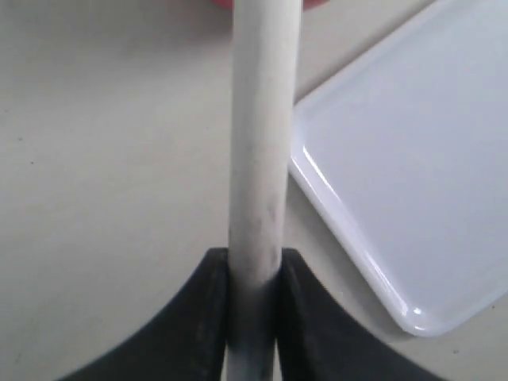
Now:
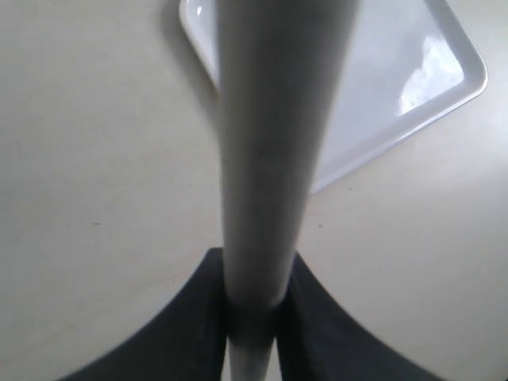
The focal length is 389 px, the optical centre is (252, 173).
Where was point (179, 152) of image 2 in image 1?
hidden
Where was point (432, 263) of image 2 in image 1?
out of view
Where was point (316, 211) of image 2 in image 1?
[451, 338]
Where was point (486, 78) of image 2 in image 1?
out of view
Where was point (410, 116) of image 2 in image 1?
out of view
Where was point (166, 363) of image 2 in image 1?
on the gripper
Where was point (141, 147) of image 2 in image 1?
hidden
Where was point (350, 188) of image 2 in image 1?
[493, 308]
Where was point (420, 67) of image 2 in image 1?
out of view
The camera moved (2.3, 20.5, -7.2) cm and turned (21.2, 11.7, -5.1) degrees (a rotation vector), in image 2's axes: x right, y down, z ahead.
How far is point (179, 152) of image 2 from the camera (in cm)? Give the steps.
Same point in image 1: hidden, so can't triangulate
Estimated depth ~ 30.1 cm
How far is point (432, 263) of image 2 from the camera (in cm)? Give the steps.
Same point in image 1: out of view, so can't triangulate
Estimated depth ~ 34.3 cm
